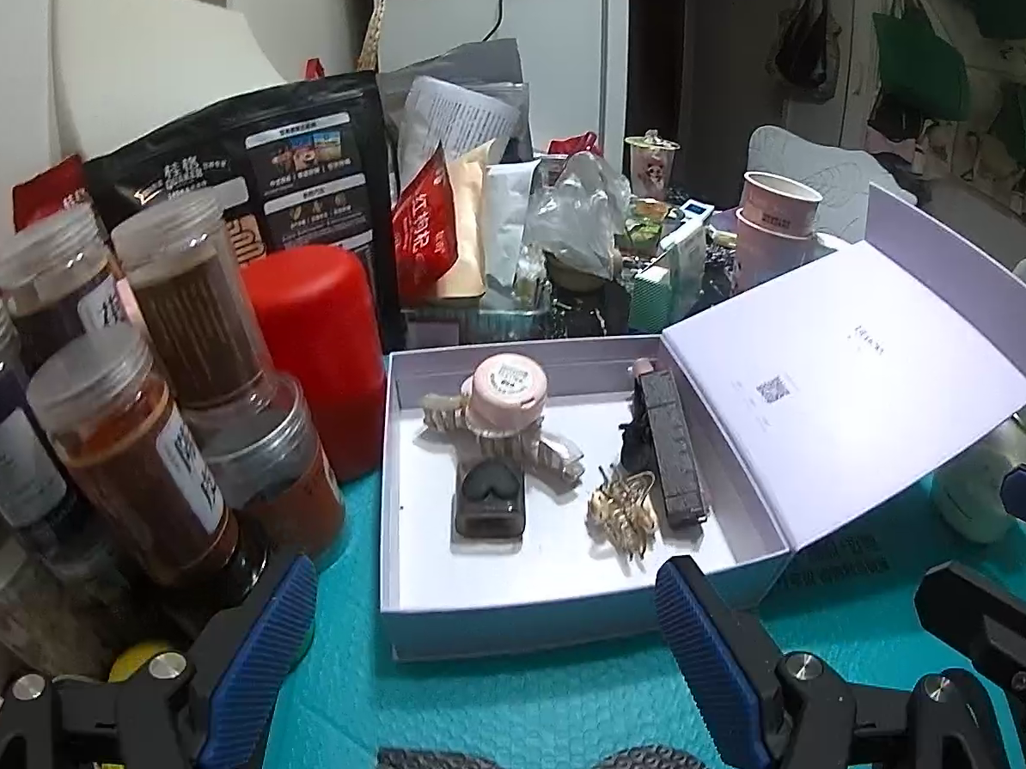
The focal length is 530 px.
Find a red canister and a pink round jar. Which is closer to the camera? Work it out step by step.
Red canister: pixel (310, 350), depth ≈ 31.0 cm
Pink round jar: pixel (506, 385), depth ≈ 34.1 cm
Depths: 31.0 < 34.1
Answer: red canister
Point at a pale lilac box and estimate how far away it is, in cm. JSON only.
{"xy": [569, 613], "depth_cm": 24.9}
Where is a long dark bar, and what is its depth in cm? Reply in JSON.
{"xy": [672, 447], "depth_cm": 34.2}
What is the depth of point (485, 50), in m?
0.534
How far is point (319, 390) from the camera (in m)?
0.327
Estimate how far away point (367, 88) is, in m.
0.366
